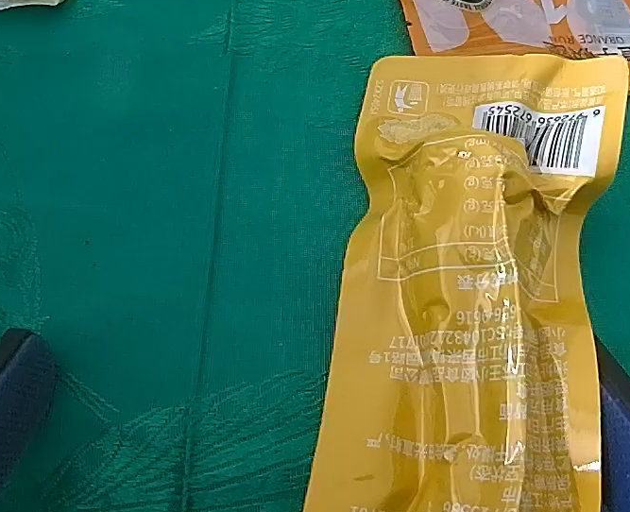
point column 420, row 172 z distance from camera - 12 cm
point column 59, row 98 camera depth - 15 cm
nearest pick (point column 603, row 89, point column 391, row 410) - point column 391, row 410
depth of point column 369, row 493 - 9 cm
